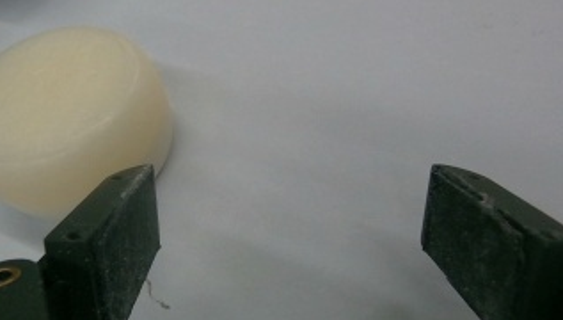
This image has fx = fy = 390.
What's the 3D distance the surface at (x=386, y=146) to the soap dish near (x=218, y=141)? Not in view
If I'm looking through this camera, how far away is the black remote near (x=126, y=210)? Not in this picture
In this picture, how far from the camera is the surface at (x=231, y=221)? Around 12.2 centimeters
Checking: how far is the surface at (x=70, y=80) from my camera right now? Around 11.5 centimeters
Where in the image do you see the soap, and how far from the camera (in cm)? (x=63, y=116), 10.8 centimeters
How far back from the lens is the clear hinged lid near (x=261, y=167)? Not in the image
